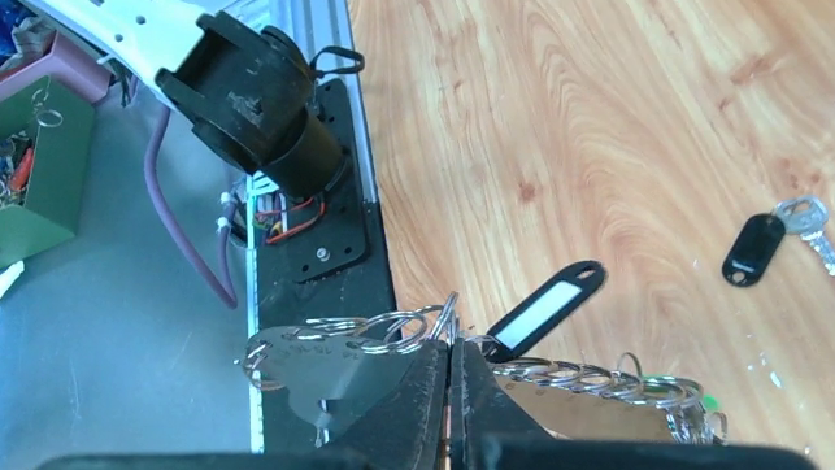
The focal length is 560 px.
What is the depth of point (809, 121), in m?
0.343
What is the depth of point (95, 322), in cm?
53.4
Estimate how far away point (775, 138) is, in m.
0.347
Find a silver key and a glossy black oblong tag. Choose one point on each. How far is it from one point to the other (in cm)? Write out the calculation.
Silver key: at (804, 214), depth ≈ 32.1 cm
Glossy black oblong tag: at (762, 234), depth ≈ 32.4 cm
Offset in the image plane ≈ 2.5 cm
Depth offset = 32.4 − 32.1 = 0.3 cm
Distance = √(offset in the image plane² + depth offset²) = √(2.5² + 0.3²) = 2.5 cm
